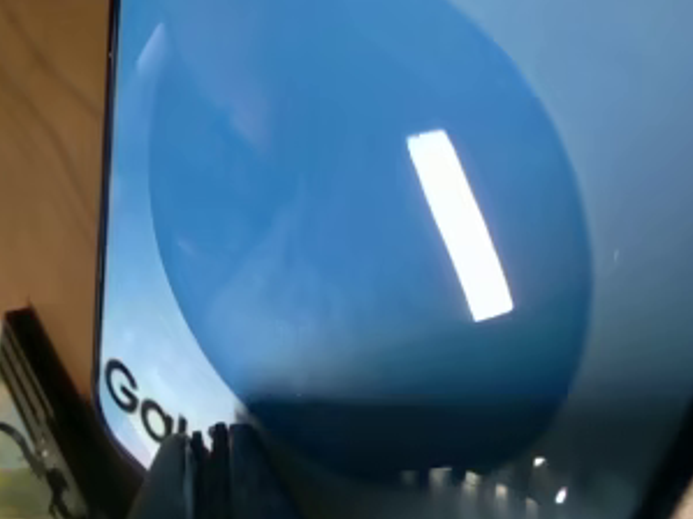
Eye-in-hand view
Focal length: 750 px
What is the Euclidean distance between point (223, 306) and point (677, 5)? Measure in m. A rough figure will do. Approximately 0.06 meters
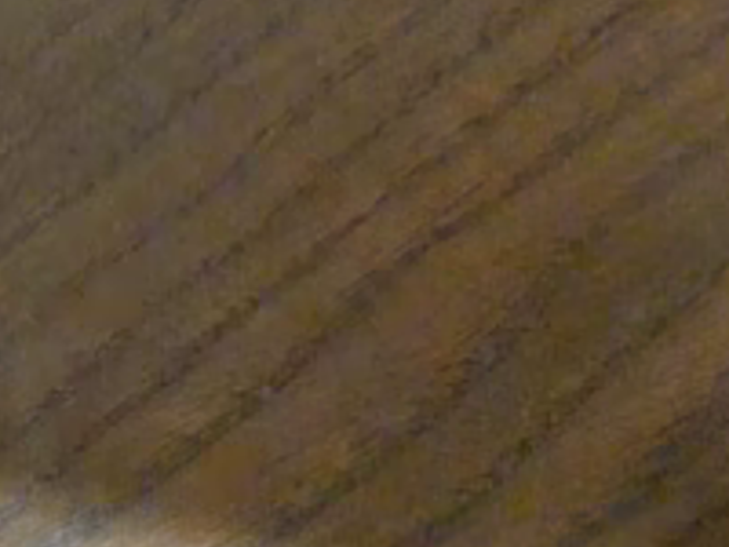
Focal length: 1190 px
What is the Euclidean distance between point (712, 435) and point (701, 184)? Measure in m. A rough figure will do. Approximately 0.02 meters
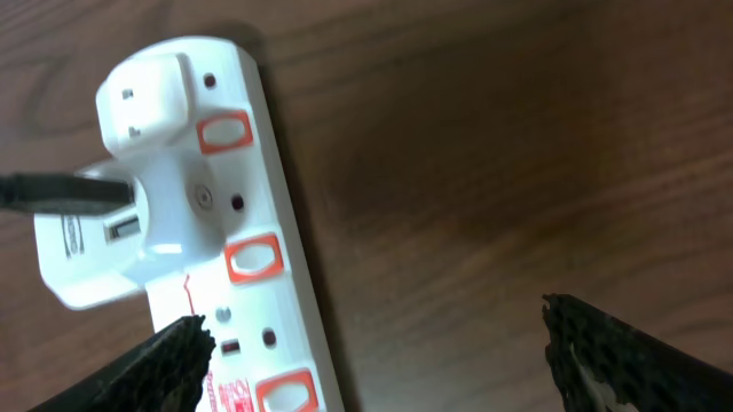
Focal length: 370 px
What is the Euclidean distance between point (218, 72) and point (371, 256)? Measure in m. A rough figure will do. Approximately 0.10 meters
